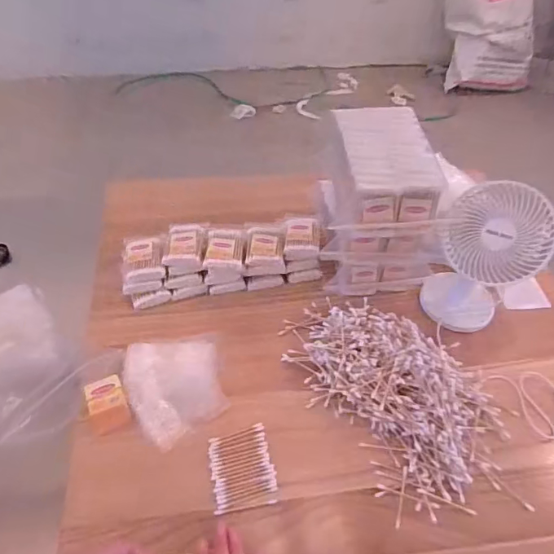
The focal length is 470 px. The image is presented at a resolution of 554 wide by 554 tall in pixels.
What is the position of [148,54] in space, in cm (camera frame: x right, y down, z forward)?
(-65.6, -113.8, 239.5)

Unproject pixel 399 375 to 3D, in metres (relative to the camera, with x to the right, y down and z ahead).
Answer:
(0.159, 0.127, 0.608)

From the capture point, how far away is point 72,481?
21.81 inches

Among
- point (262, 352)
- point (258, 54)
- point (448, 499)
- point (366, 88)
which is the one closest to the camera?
point (448, 499)

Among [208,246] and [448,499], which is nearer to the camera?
[448,499]

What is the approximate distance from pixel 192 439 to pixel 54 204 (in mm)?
2232

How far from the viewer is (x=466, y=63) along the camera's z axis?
7.533 feet

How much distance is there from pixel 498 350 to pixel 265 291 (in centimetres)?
37.3

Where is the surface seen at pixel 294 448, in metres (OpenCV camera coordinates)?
(0.023, 0.225, 0.614)

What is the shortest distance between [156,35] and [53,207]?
3.365ft

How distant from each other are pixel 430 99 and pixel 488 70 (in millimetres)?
303

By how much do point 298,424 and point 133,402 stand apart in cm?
21.6

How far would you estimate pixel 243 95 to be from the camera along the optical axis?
7.259 feet

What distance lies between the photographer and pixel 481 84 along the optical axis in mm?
2321

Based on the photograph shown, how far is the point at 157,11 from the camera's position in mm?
2294

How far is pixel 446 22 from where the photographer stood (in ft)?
7.452

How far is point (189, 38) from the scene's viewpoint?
95.36 inches

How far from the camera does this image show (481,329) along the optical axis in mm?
740

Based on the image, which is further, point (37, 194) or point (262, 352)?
point (37, 194)

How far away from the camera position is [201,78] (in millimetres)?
2082

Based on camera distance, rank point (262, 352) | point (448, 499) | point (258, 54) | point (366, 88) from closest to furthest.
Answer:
point (448, 499), point (262, 352), point (366, 88), point (258, 54)

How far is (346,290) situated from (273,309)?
0.400 ft

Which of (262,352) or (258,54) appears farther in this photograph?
(258,54)
